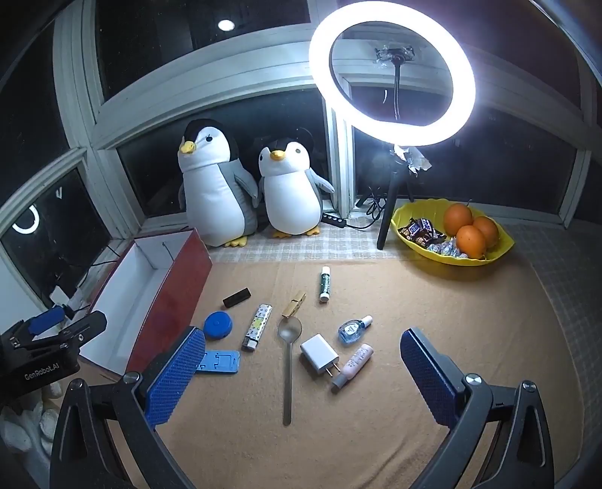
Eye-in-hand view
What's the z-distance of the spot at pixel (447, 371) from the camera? about 0.068 m
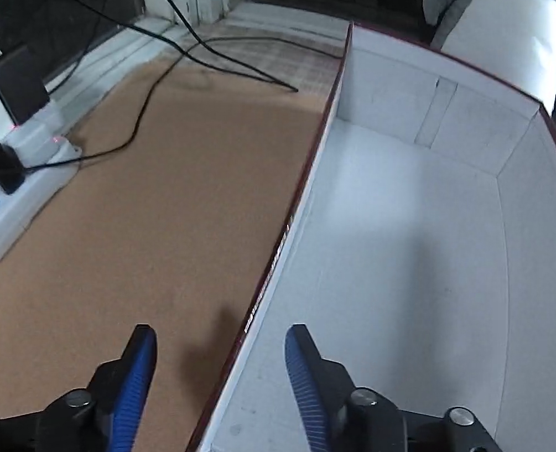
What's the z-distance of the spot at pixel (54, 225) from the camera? about 0.229 m
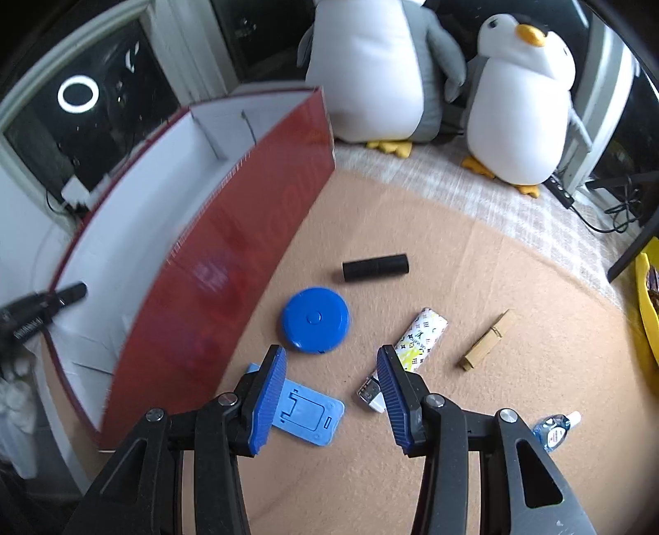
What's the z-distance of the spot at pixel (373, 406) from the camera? about 0.155 m
